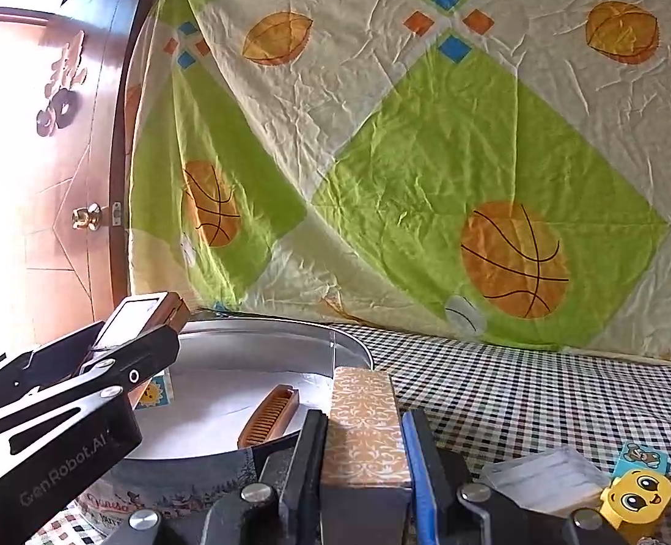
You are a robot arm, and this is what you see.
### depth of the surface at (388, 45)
About 49.7 cm from the camera.

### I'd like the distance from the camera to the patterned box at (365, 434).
Somewhere near 10.7 cm.

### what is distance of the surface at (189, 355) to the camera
The camera is 38.4 cm from the surface at (189, 355).

